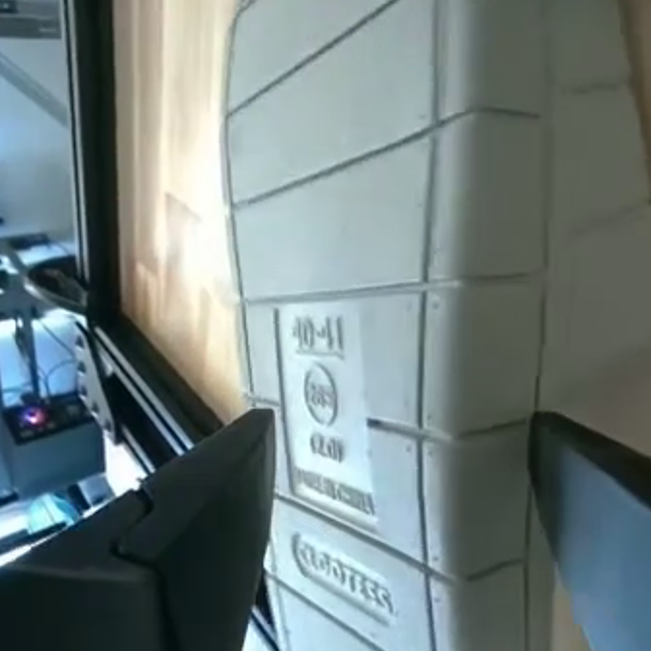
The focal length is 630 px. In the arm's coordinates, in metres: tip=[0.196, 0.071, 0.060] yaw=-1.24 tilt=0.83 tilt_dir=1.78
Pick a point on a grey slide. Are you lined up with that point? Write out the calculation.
Grey slide: at (400, 322)
Spot straight below the gripper: (404, 437)
Error right in the image ~ -0.001 m
Error up in the image ~ 0.021 m
Image right, in the arm's axes = (cos(yaw), sin(yaw)) = (cos(-1.24), sin(-1.24)) = (0.325, -0.946)
Image up, in the arm's axes = (-sin(yaw), cos(yaw)) = (0.946, 0.325)
Move = error right * image right + error up * image up = -0.001 * (0.325, -0.946) + 0.021 * (0.946, 0.325) = (0.020, 0.008) m
Goal = tip + move = (0.196, 0.071) + (0.020, 0.008) = (0.216, 0.079) m
Distance to move = sqrt(0.020**2 + 0.008**2) = 0.022 m
Lined up (within 0.02 m)? 0.022 >= 0.02, so no
